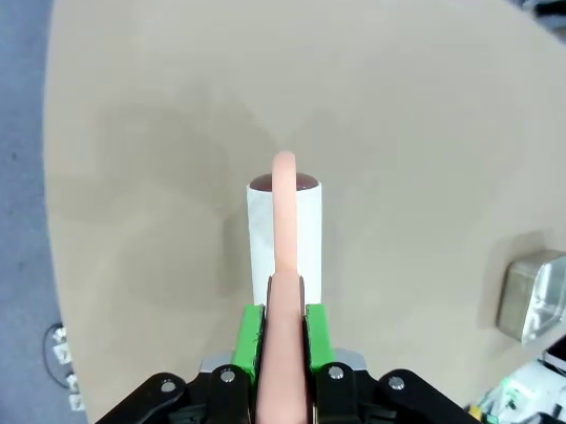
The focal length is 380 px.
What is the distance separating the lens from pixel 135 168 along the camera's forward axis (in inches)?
9.30

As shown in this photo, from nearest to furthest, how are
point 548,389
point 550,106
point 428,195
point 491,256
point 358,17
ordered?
1. point 358,17
2. point 428,195
3. point 491,256
4. point 550,106
5. point 548,389

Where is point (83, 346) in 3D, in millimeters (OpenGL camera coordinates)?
(-143, -95, -235)

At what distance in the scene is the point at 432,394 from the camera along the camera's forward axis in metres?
0.09

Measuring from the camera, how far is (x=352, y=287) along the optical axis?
0.34 meters

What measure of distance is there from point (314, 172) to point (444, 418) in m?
0.23

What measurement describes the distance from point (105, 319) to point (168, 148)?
12.7 centimetres

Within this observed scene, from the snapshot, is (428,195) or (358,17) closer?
(358,17)

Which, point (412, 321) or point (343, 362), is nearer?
point (343, 362)

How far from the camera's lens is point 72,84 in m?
0.21

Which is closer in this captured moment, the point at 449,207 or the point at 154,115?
the point at 154,115

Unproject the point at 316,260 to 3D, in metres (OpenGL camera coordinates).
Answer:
(0.018, -0.027, -0.208)

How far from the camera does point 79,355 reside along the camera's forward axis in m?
0.23

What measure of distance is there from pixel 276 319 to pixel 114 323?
164mm

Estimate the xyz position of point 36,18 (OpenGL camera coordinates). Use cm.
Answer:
(-66.8, 53.6, -79.0)

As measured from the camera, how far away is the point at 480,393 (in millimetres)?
504

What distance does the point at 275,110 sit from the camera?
273 millimetres

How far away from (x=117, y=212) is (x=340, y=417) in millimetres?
200

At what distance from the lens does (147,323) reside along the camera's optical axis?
25.5cm

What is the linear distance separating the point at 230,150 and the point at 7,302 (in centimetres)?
102.2

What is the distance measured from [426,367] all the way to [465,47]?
1.230ft

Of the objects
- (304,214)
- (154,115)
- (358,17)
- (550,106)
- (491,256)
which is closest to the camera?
(304,214)

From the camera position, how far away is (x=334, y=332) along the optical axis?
0.34 metres
